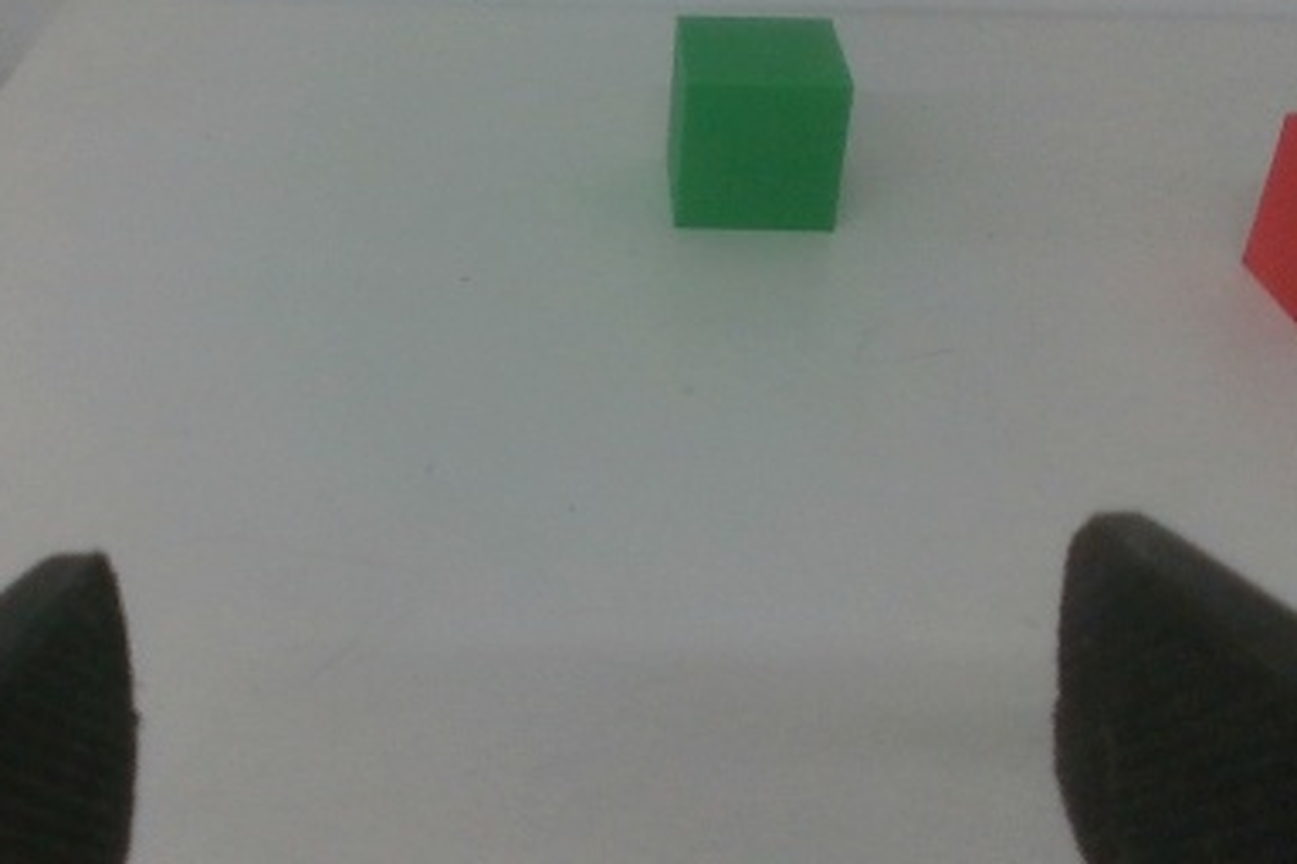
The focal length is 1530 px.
How wide do my fingers need to spread to hold the green cube in centimetres? Roughly is fine. Don't use digits. five centimetres
the depth at the green cube in centimetres? Roughly is fine. Don't use digits. forty-seven centimetres
